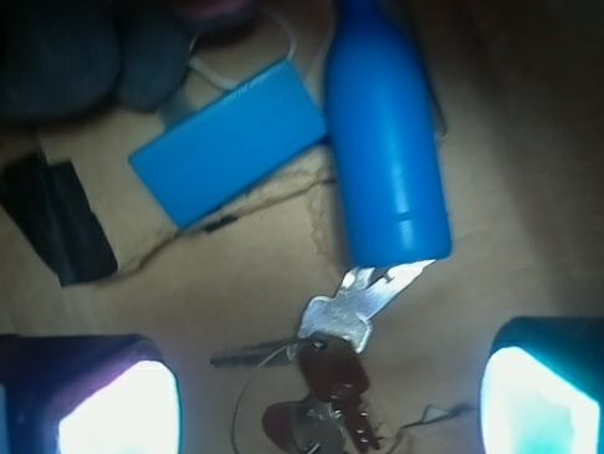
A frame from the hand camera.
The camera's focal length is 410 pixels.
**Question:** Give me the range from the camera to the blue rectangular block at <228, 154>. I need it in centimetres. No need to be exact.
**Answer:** 13 centimetres

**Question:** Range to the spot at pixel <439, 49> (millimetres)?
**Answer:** 144 millimetres

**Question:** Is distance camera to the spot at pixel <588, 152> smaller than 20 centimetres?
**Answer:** Yes

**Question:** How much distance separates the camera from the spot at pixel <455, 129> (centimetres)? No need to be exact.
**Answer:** 15 centimetres

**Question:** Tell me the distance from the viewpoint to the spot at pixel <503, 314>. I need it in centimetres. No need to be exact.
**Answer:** 15 centimetres

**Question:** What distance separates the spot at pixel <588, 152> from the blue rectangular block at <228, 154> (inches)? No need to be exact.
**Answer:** 5 inches

